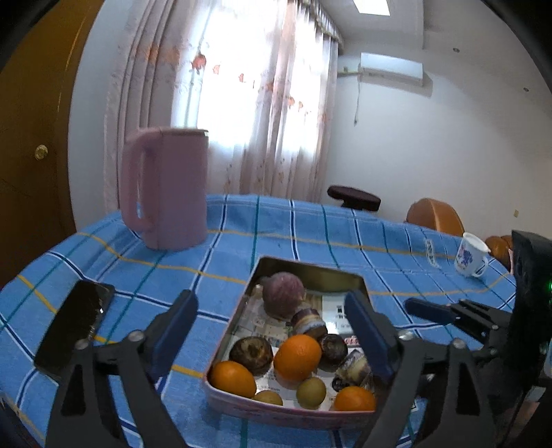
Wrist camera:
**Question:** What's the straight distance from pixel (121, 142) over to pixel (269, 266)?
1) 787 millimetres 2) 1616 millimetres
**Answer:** 1

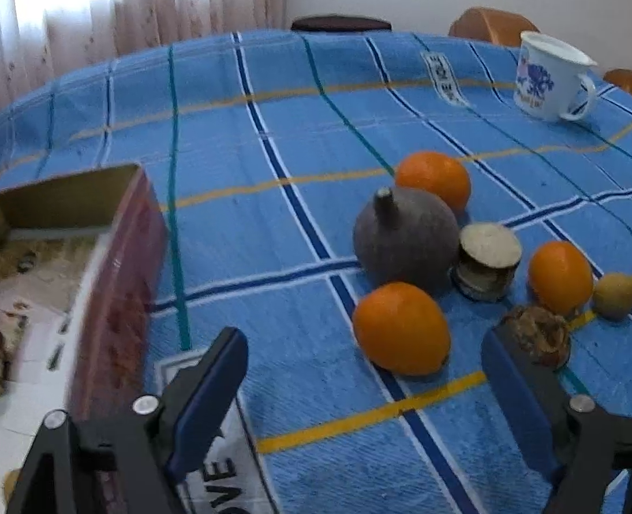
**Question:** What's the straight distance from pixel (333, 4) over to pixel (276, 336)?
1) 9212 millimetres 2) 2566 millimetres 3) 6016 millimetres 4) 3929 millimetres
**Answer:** 2

